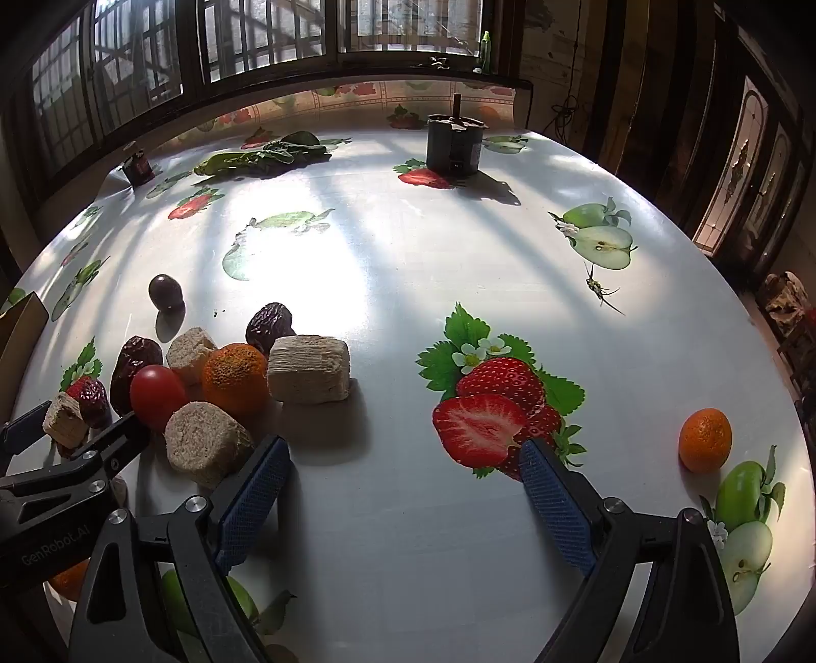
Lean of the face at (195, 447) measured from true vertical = 89°
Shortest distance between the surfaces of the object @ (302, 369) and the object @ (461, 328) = 5.2 cm
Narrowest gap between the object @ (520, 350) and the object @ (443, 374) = 2.5 cm
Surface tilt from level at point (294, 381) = 66°
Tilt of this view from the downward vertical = 41°
